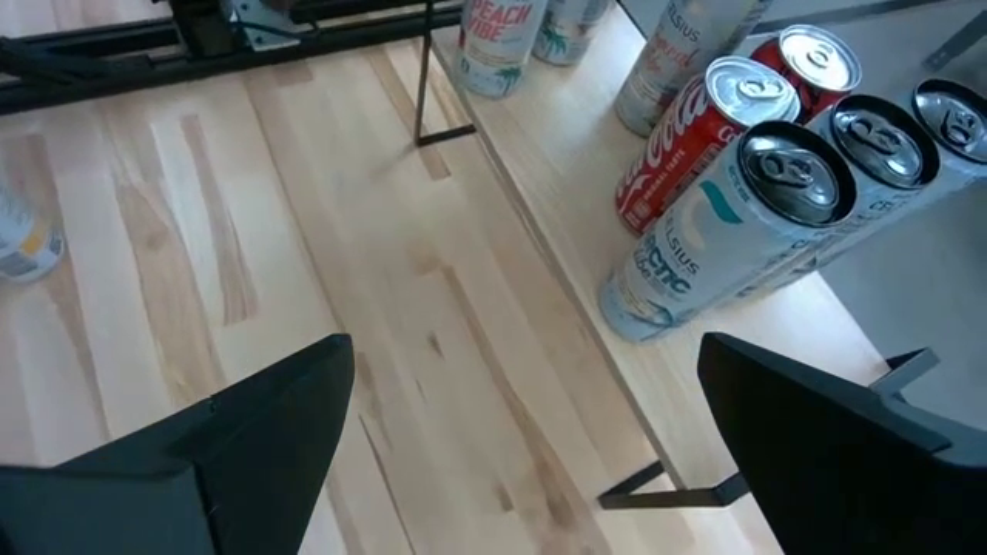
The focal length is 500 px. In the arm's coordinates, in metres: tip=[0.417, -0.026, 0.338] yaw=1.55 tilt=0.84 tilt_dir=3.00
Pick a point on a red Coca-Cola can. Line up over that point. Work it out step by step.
Red Coca-Cola can: pixel (751, 97)
Where the gripper would land: (449, 486)
Offset right in the picture ≈ 0.140 m
Offset up in the picture ≈ 0.174 m
Picture right, in the arm's axes = (cos(yaw), sin(yaw)) = (cos(1.55), sin(1.55)) = (0.021, 1.000)
Picture up, in the arm's axes = (-sin(yaw), cos(yaw)) = (-1.000, 0.021)
Move = offset right * picture right + offset up * picture up = 0.140 * (0.021, 1.000) + 0.174 * (-1.000, 0.021) = (-0.171, 0.144) m
New position = tip + move = (0.417, -0.026) + (-0.171, 0.144) = (0.246, 0.118) m
Length of the move = sqrt((-0.171)^2 + 0.144^2) = 0.224 m
Lined up before the move (within 0.02 m)? 0.224 >= 0.02, so no
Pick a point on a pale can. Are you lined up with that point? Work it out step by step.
Pale can: pixel (498, 28)
Where the gripper would land: (449, 486)
Offset right in the picture ≈ 0.010 m
Offset up in the picture ≈ 0.271 m
Picture right, in the arm's axes = (cos(yaw), sin(yaw)) = (cos(1.55), sin(1.55)) = (0.021, 1.000)
Picture up, in the arm's axes = (-sin(yaw), cos(yaw)) = (-1.000, 0.021)
Move = offset right * picture right + offset up * picture up = 0.010 * (0.021, 1.000) + 0.271 * (-1.000, 0.021) = (-0.271, 0.016) m
New position = tip + move = (0.417, -0.026) + (-0.271, 0.016) = (0.146, -0.010) m
Length of the move = sqrt((-0.271)^2 + 0.016^2) = 0.271 m
Lined up (within 0.02 m)? 0.271 >= 0.02, so no
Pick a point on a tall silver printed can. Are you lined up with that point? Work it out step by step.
Tall silver printed can: pixel (768, 199)
Where the gripper would land: (449, 486)
Offset right in the picture ≈ 0.108 m
Offset up in the picture ≈ 0.086 m
Picture right, in the arm's axes = (cos(yaw), sin(yaw)) = (cos(1.55), sin(1.55)) = (0.021, 1.000)
Picture up, in the arm's axes = (-sin(yaw), cos(yaw)) = (-1.000, 0.021)
Move = offset right * picture right + offset up * picture up = 0.108 * (0.021, 1.000) + 0.086 * (-1.000, 0.021) = (-0.084, 0.110) m
New position = tip + move = (0.417, -0.026) + (-0.084, 0.110) = (0.333, 0.084) m
Length of the move = sqrt((-0.084)^2 + 0.110^2) = 0.138 m
Lined up (within 0.02 m)? 0.138 >= 0.02, so no
